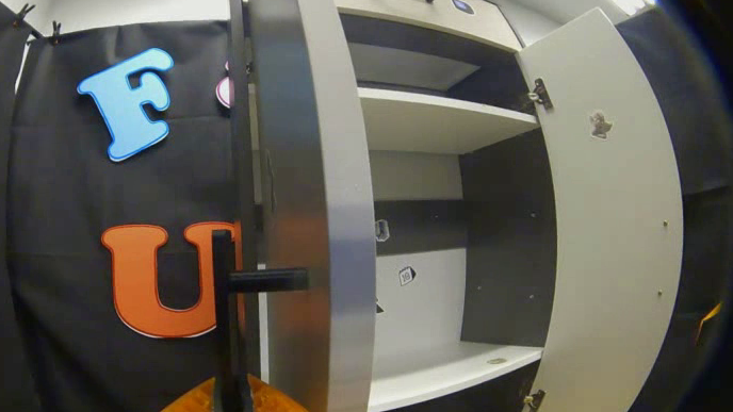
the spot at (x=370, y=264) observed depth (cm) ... 11.7
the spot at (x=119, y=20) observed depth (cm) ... 75.8
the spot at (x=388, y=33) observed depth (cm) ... 48.7
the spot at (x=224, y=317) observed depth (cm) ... 10.7
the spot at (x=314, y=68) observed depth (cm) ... 12.3
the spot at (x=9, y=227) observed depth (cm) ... 42.3
